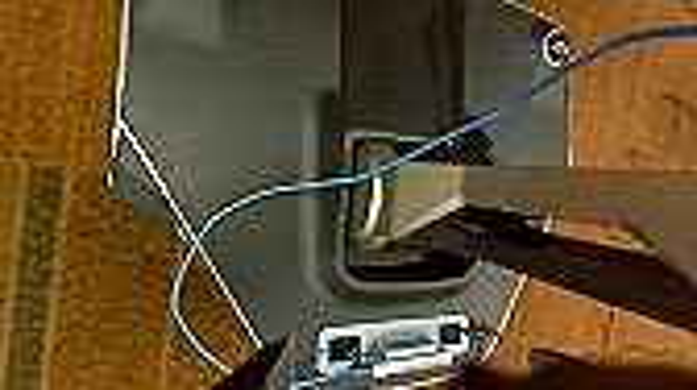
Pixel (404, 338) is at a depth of 50.1cm.
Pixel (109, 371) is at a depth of 63.3cm.
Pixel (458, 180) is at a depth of 29.9cm.
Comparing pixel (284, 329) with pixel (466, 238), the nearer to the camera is pixel (466, 238).
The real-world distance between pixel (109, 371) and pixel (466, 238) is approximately 65.0cm.
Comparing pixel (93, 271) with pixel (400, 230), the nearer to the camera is pixel (400, 230).
